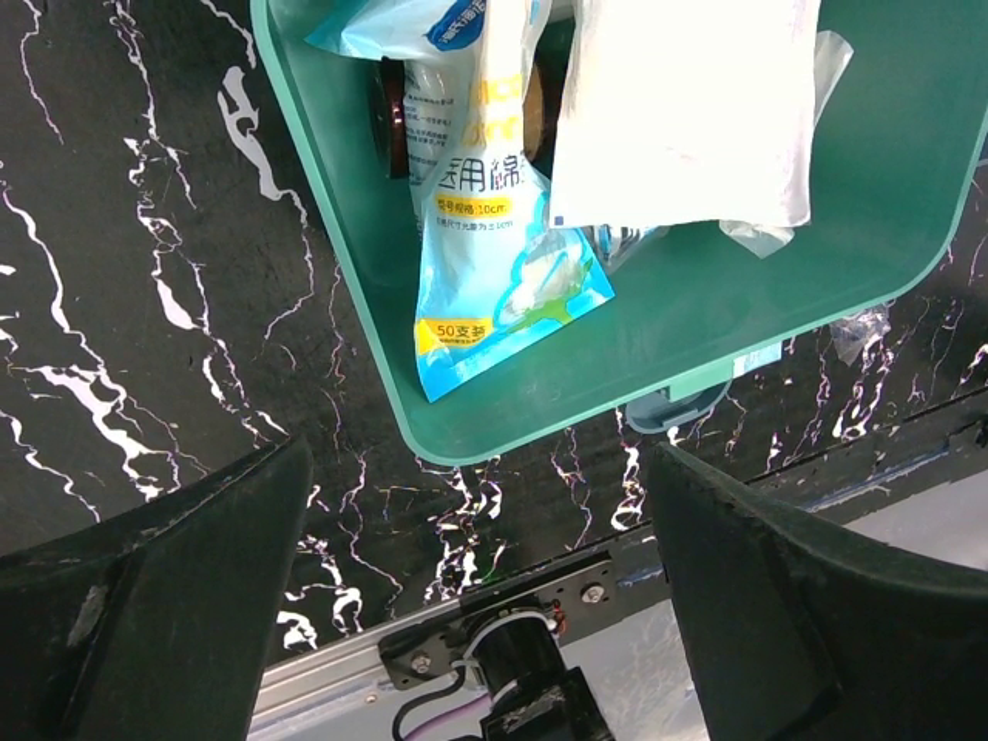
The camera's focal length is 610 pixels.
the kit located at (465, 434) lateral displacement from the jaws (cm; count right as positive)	-0.5
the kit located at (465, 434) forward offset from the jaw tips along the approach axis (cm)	3.9
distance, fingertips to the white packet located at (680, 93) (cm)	13.3
